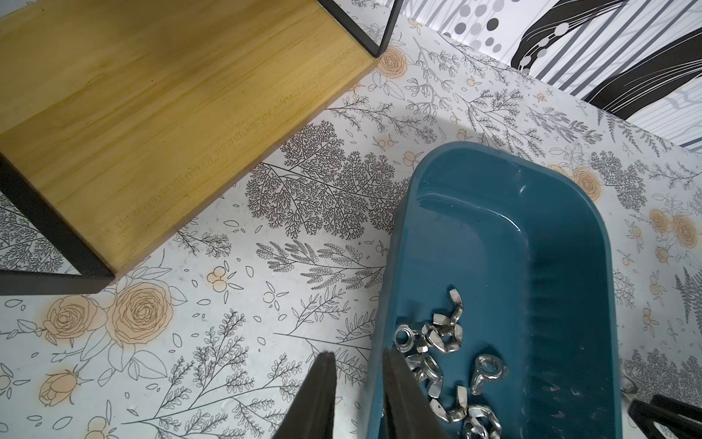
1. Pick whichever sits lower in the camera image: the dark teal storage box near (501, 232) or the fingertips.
the fingertips
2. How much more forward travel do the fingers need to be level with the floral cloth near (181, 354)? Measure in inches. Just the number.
2.0
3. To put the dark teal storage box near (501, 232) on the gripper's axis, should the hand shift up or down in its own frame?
down
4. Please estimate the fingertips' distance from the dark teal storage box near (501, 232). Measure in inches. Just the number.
8.2
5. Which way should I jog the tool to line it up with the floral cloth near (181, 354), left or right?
left
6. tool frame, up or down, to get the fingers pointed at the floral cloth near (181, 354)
down
